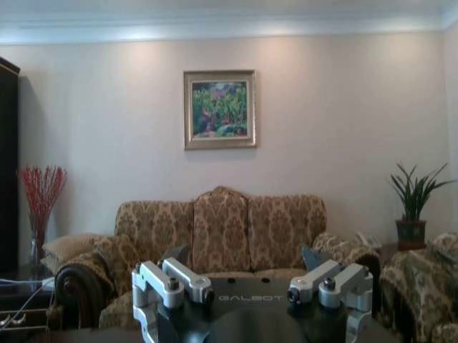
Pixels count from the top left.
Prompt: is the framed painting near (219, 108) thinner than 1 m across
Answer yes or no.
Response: yes

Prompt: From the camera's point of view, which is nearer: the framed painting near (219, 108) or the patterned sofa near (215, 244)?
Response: patterned sofa

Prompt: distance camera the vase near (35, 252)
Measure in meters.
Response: 2.31

